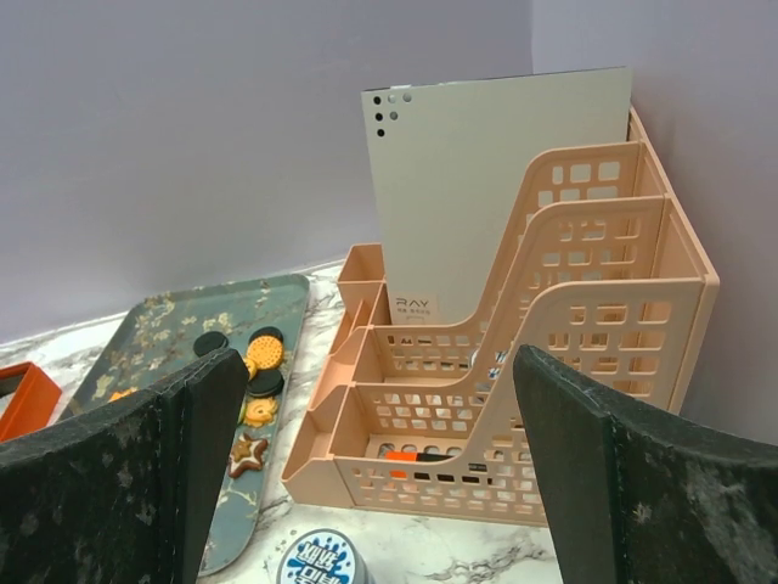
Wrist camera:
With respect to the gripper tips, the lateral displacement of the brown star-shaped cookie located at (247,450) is fifteen centimetres to the left.
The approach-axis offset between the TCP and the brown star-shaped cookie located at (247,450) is twelve centimetres.
